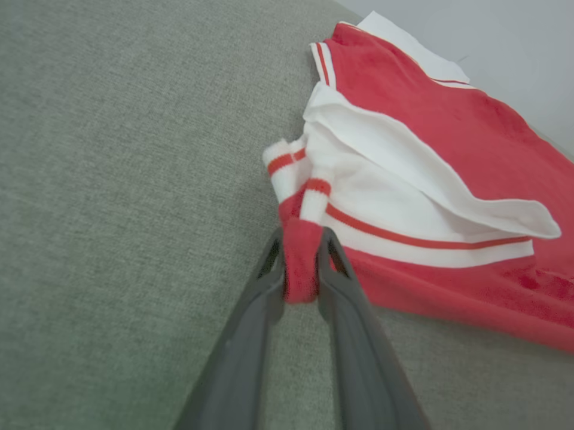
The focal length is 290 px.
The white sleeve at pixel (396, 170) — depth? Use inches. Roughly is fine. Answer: around 6 inches
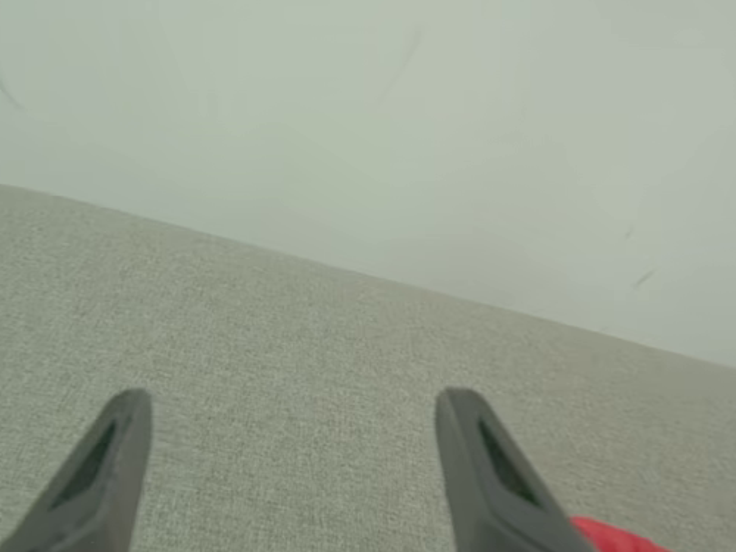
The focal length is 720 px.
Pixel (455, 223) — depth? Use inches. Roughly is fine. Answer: around 24 inches
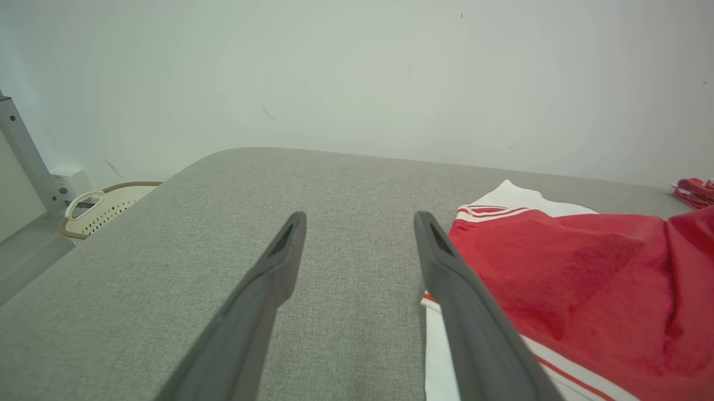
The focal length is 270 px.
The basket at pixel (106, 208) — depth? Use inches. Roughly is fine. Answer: around 26 inches
